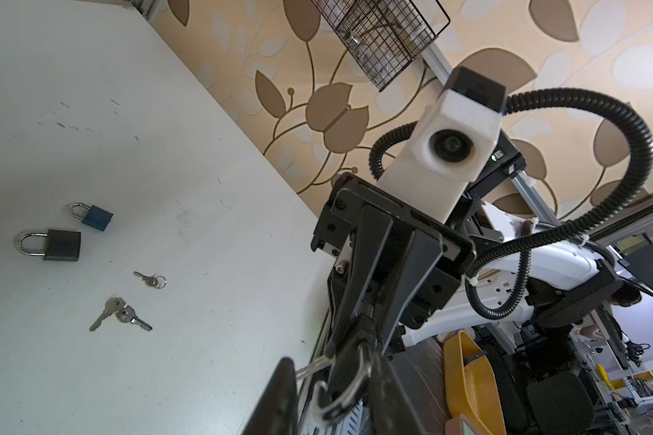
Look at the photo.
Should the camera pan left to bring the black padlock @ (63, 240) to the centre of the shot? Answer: Yes.
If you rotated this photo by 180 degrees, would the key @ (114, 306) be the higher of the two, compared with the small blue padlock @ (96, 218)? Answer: Yes.
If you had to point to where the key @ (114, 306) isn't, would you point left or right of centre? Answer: Right.
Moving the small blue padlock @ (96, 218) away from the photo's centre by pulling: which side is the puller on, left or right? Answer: Left.
